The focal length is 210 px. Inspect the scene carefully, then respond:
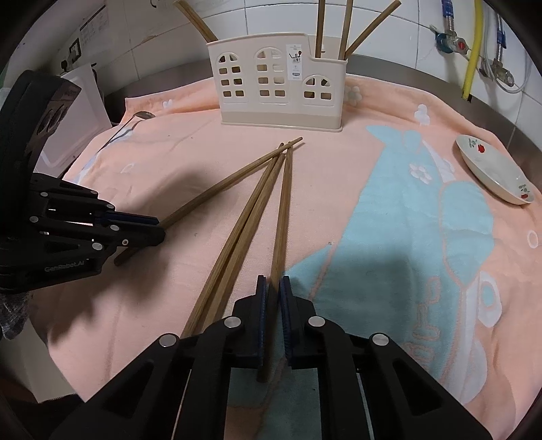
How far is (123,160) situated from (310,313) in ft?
1.16

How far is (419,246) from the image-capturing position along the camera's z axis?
0.14 meters

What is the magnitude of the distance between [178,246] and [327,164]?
0.17 meters

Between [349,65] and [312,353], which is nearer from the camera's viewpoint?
[312,353]

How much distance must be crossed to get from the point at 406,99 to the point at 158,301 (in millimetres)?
466

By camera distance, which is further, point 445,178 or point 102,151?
point 102,151

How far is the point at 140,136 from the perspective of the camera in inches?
12.62

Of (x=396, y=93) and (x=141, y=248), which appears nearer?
(x=141, y=248)

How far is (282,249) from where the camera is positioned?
0.15 m

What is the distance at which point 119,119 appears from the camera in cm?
45.5

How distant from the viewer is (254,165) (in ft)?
0.69

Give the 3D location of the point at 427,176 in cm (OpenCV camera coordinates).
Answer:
(19.2, -6.6, 19.6)

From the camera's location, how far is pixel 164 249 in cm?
15.4

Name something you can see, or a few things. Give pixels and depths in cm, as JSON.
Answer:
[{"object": "utensil holder", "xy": [278, 85], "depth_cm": 23.0}]

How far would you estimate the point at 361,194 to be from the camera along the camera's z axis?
17.9 centimetres

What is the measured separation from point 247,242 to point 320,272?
0.185 ft

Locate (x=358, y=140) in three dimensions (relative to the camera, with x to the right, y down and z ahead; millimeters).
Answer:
(122, -124, 250)

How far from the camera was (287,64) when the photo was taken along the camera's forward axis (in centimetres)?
20.3
